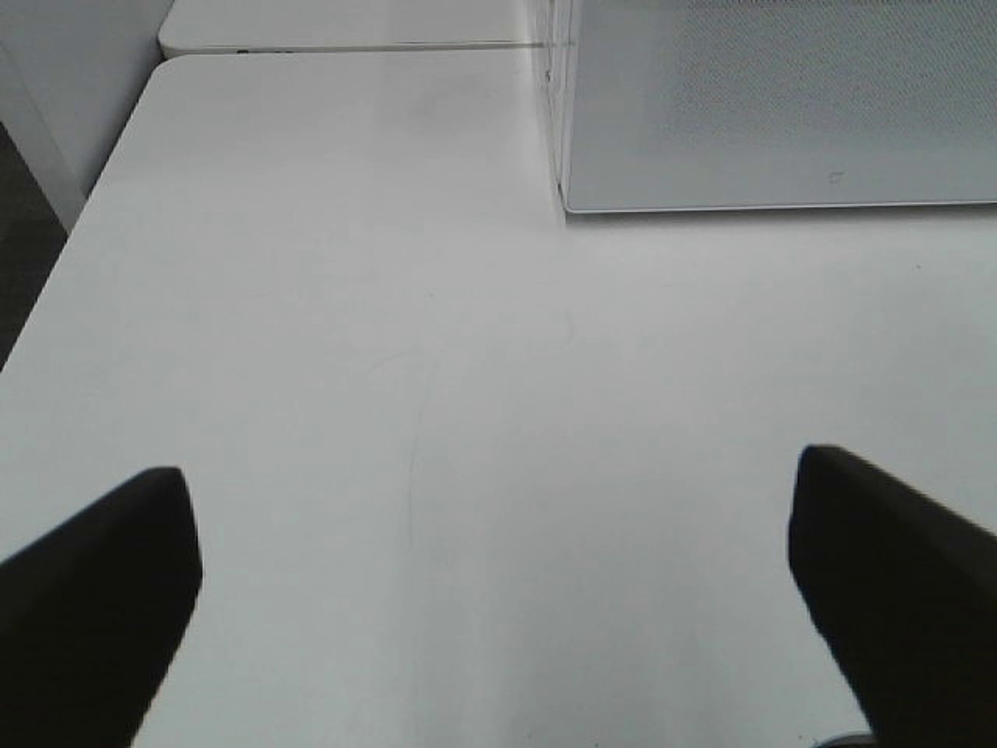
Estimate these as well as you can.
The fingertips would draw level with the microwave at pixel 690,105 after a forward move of 38.1 cm.
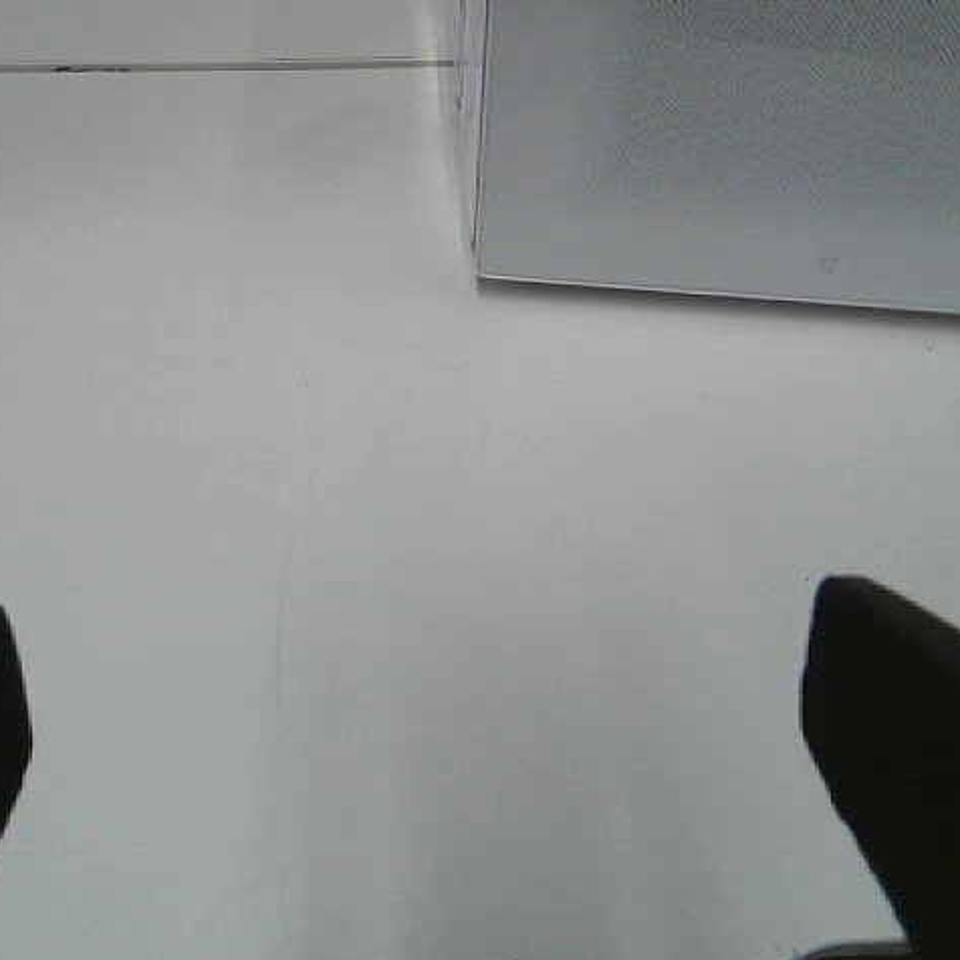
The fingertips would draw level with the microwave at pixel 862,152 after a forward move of 39.2 cm.
